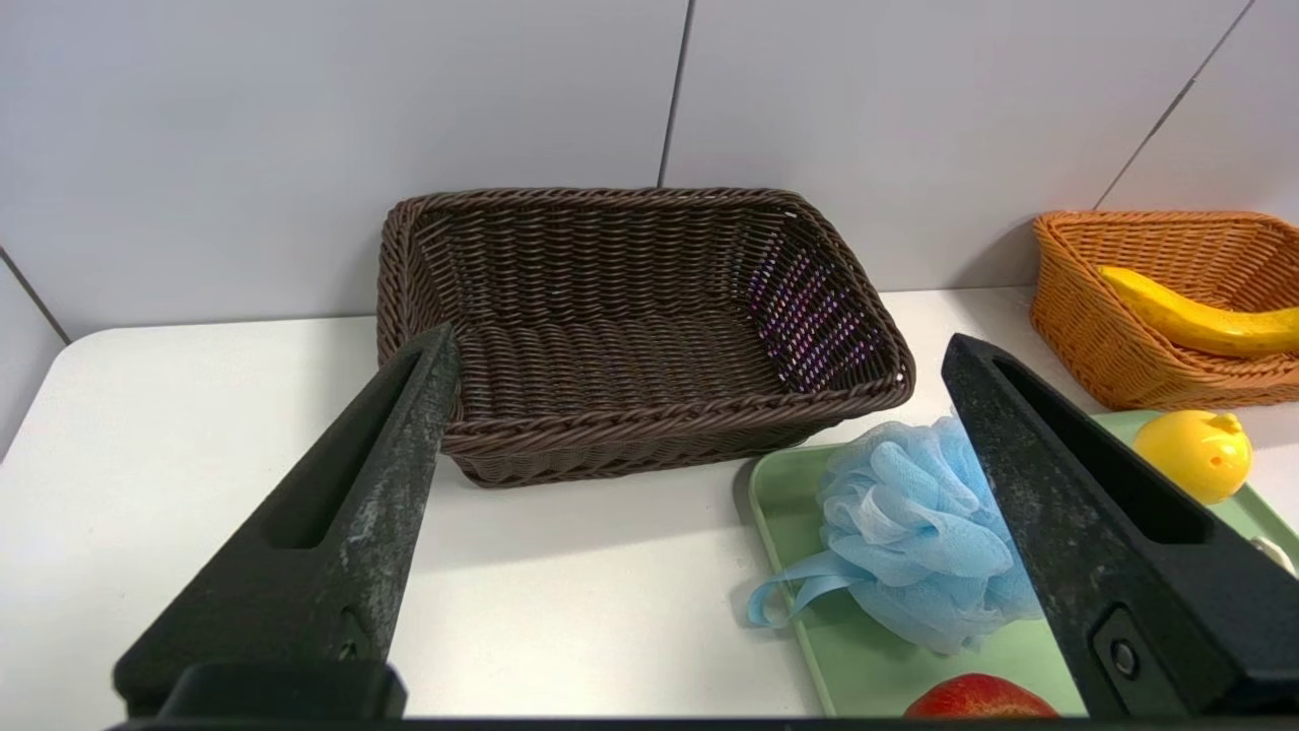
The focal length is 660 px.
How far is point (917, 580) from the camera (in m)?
0.320
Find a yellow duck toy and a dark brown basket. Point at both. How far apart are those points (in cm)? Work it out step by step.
Yellow duck toy: pixel (1193, 458), depth ≈ 35.0 cm
Dark brown basket: pixel (651, 432), depth ≈ 32.5 cm
Offset in the image plane ≈ 29.5 cm
Depth offset = 35.0 − 32.5 = 2.5 cm
Total distance = √(offset in the image plane² + depth offset²) = √(29.5² + 2.5²) = 29.6 cm
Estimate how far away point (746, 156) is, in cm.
45.4
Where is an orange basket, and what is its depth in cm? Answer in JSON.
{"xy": [1095, 344], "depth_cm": 51.0}
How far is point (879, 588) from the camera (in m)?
0.340
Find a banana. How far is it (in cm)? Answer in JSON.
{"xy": [1209, 321], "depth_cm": 55.1}
